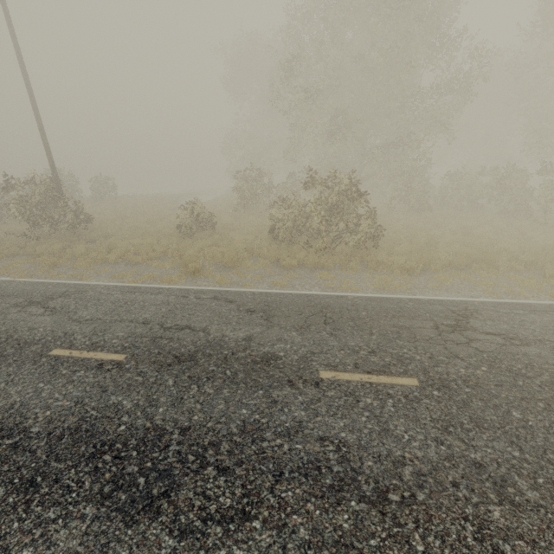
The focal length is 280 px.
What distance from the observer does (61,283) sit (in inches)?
383

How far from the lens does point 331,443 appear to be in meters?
4.04

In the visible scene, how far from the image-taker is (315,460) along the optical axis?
3838 mm

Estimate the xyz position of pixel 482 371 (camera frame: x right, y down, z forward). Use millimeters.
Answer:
(3888, 1792, 5238)

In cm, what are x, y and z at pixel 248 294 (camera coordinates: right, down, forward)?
(-87, 55, 857)

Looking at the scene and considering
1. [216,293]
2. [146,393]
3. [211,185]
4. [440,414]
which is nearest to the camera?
[440,414]

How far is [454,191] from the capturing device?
18922 mm

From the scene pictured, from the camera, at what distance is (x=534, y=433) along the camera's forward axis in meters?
4.10

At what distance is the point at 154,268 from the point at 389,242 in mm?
10274

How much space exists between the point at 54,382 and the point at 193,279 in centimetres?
542

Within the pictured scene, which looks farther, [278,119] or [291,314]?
[278,119]

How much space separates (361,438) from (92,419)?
14.0 feet

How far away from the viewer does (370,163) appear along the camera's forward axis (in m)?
18.0

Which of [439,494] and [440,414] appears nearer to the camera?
[439,494]

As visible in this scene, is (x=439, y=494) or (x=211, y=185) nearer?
(x=439, y=494)

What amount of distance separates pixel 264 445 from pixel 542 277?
11143mm

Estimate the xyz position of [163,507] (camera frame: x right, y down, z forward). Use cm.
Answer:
(-139, 283, 339)

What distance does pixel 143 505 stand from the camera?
3.42 metres

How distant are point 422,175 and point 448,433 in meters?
17.8

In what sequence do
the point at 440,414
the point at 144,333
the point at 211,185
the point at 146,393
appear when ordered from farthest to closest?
the point at 211,185, the point at 144,333, the point at 146,393, the point at 440,414

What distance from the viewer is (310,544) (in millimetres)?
3047
